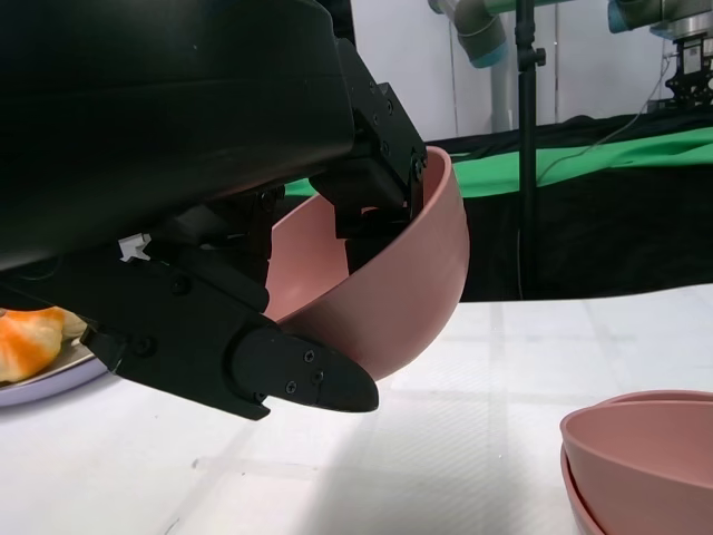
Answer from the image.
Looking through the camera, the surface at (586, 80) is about 180 centimetres away.
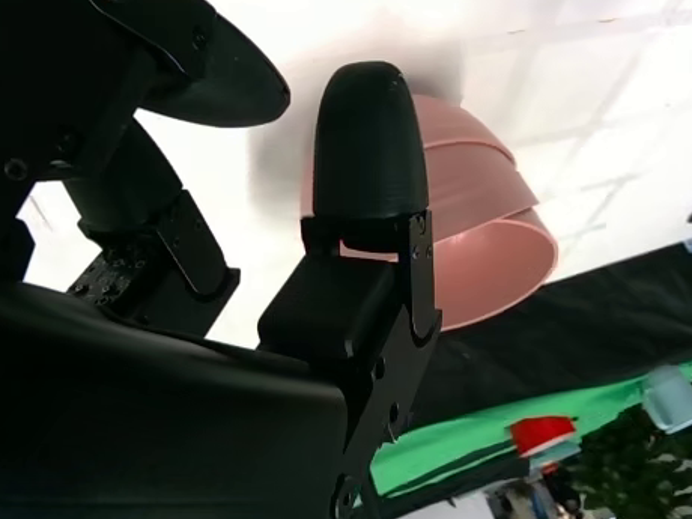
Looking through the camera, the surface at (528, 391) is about 87 centimetres away.
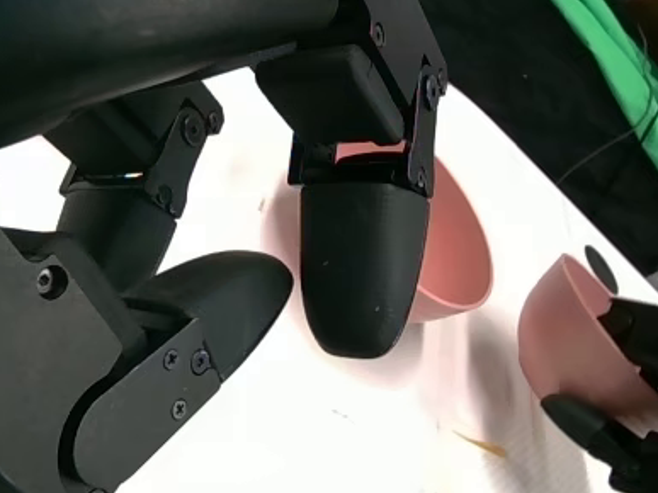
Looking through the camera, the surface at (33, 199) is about 25 centimetres away.
